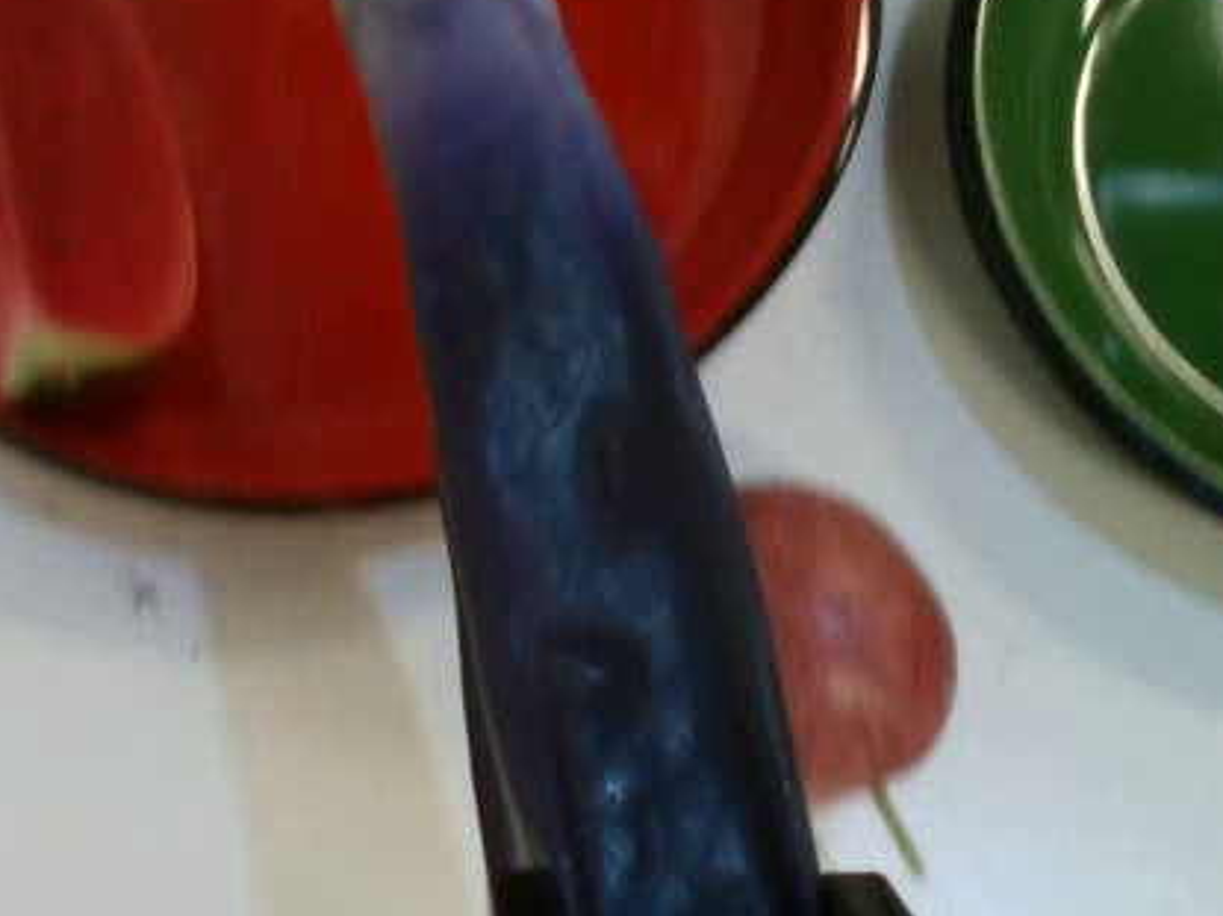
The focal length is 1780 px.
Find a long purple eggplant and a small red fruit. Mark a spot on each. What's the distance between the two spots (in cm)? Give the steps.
Long purple eggplant: at (587, 578), depth ≈ 17.8 cm
Small red fruit: at (873, 646), depth ≈ 32.6 cm
Offset in the image plane ≈ 7.0 cm
Depth offset = 32.6 − 17.8 = 14.8 cm
Straight-line distance = √(offset in the image plane² + depth offset²) = √(7.0² + 14.8²) = 16.4 cm
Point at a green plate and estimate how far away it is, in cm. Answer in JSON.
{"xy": [1150, 225], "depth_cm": 39.5}
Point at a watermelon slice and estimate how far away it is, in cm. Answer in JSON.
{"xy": [51, 160], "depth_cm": 34.4}
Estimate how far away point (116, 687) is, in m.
0.385
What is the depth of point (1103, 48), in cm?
40.3
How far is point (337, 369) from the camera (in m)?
0.395
